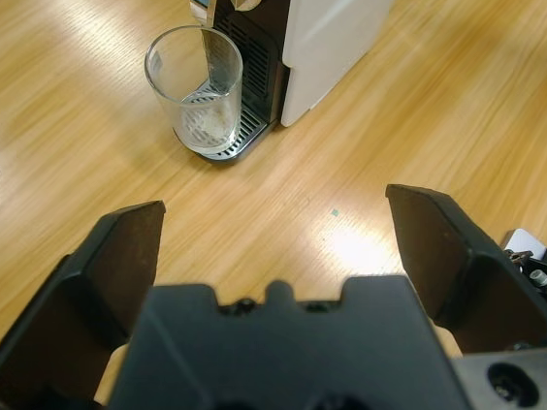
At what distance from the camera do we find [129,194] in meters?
0.299

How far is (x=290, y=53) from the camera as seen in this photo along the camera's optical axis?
22.3 centimetres

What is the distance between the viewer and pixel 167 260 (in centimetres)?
28.3

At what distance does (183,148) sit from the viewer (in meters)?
0.321

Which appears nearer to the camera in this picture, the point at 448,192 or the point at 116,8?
the point at 448,192

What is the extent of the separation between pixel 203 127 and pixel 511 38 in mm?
481

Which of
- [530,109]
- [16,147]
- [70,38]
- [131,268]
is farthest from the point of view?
[530,109]

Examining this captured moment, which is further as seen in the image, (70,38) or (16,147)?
(70,38)

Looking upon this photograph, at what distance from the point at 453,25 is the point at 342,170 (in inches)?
11.53

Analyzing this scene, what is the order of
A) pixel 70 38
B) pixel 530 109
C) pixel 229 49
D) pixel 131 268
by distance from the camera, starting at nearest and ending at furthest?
pixel 131 268 → pixel 229 49 → pixel 70 38 → pixel 530 109

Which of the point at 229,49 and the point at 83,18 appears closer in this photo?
the point at 229,49

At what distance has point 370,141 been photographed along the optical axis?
1.149ft

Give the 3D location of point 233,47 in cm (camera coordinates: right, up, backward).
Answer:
(-3.1, 12.2, -23.0)

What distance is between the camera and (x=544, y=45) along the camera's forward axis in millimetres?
434

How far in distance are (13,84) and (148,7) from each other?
0.607 ft

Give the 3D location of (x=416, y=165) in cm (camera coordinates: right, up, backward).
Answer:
(17.0, 4.7, -34.7)

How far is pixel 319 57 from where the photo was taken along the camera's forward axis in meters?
0.266

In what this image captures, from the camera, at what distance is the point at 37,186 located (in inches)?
11.46

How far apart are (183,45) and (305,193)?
179 mm

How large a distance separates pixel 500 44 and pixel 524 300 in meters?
0.516

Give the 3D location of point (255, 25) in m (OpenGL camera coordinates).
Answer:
(-0.013, 0.134, -0.224)

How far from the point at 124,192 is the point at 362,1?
11.16 inches

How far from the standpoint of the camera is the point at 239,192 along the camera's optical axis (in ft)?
1.027
